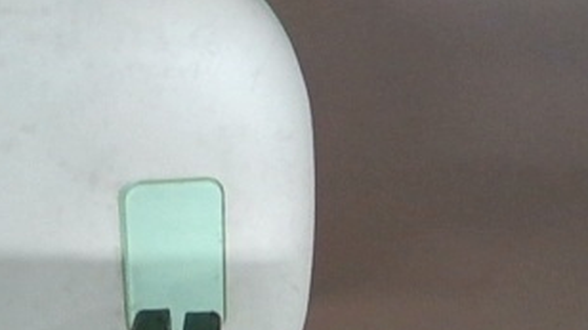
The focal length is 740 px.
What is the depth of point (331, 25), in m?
0.359
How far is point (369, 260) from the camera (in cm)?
39.5
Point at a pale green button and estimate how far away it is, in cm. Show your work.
Pixel: (174, 237)
Endpoints: (123, 257), (224, 257)
Apparent size = 224 - 123 = 101 px
Actual size ≈ 2.5 cm
Distance from the camera = focal length · actual size / apparent size = 740 · 2.5 / 101 = 18.3 cm
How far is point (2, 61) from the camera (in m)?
0.170
